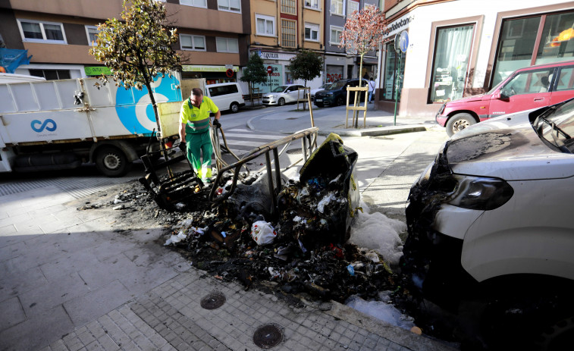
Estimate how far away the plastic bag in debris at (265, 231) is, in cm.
342.6
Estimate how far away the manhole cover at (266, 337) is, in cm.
227.3
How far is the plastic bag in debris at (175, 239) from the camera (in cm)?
377.7
